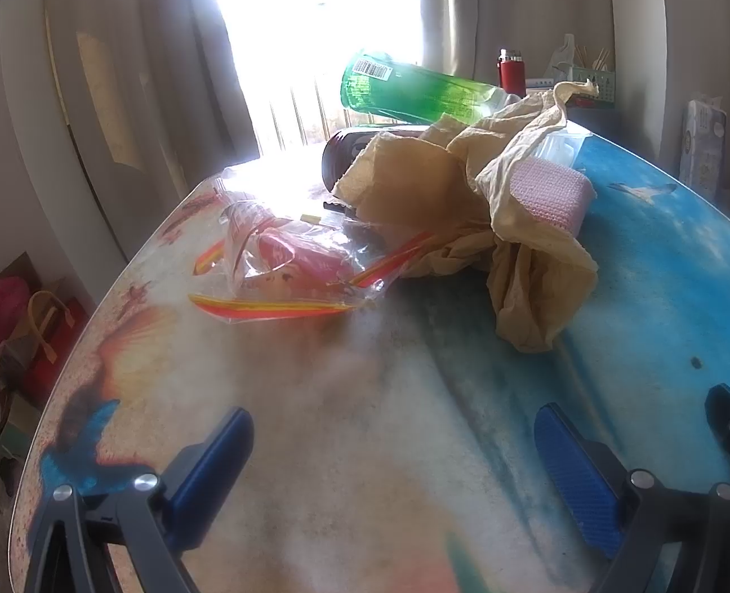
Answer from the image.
Along the viewing direction, how far away is the spot at (632,398)? Tell me briefly.
Answer: The camera is 10.3 centimeters from the spot at (632,398).
Where along the depth axis is the spot at (375,545), counting from the camera? Tell me briefly.
Answer: It's about 8.8 centimeters away.
Which one is less deep in the scene, the spot at (443,288) or the spot at (426,58)? Tell me briefly.
Answer: The spot at (443,288).
The spot at (371,328) further away than the spot at (176,267)?
Answer: no
Could you estimate how far the spot at (639,370) is from the camera? Tell me briefly.
Answer: I'd say 11.1 centimeters.
Tell me how far it is between the spot at (371,328) and the spot at (375,545). Tell me briefly.
Answer: It comes to 9.9 centimeters.
How far is the spot at (443,288) to the spot at (426,58)? Tell me briefly.
Answer: My estimate is 123.1 centimeters.
